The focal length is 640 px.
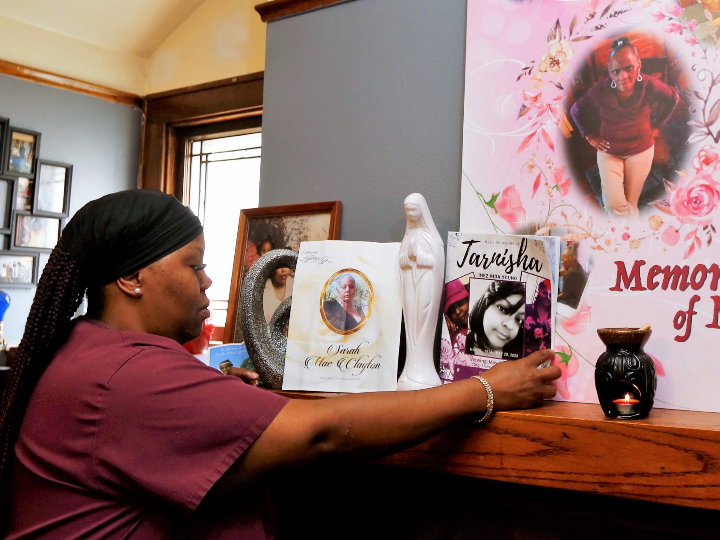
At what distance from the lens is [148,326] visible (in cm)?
108

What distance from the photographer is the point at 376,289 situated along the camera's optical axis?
1316 mm

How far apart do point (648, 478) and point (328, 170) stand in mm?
1010

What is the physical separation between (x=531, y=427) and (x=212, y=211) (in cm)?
205

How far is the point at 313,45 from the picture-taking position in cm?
164

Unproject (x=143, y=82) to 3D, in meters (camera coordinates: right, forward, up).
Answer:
(-0.99, 3.05, 0.87)

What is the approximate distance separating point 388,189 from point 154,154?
1812 mm

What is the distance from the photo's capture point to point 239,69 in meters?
2.56

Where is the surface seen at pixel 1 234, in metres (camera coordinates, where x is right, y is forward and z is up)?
(-1.46, 2.77, 0.15)

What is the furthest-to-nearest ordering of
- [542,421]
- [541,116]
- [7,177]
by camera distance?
[7,177]
[541,116]
[542,421]

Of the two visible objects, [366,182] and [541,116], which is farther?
[366,182]

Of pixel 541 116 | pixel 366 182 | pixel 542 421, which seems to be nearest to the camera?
pixel 542 421

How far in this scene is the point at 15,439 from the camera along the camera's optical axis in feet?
3.51

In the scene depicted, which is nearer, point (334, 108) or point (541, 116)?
point (541, 116)

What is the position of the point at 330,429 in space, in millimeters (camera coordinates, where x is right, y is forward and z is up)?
(-41, 917, -227)

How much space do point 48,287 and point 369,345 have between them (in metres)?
0.57

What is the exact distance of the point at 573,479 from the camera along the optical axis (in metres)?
0.94

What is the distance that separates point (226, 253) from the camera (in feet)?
8.84

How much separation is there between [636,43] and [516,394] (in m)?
0.70

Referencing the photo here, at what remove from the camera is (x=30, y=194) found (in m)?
2.85

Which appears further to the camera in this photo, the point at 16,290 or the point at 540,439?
the point at 16,290

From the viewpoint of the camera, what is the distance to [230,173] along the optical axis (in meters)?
2.71

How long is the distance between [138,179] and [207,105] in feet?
2.01
